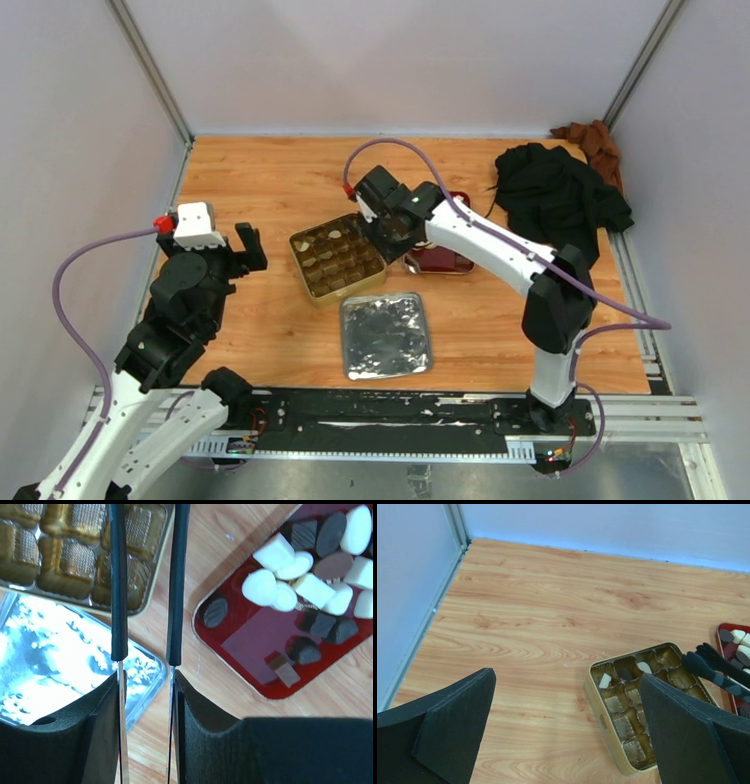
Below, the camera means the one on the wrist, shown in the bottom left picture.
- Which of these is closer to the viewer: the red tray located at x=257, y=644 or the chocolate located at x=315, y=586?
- The chocolate.
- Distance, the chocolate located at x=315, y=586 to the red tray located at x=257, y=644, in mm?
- 82 mm.
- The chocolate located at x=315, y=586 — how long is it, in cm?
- 3.8 cm.
